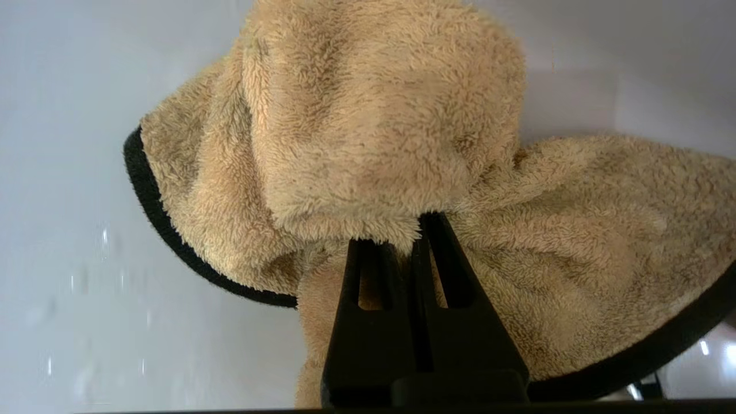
A string stretched from pixel (648,291) to pixel (677,252) would measure 0.7 inches.
The distance from the camera to pixel (648,291) comes out to 5.0 inches.
The photo places pixel (677,252) at a depth of 5.0 inches.
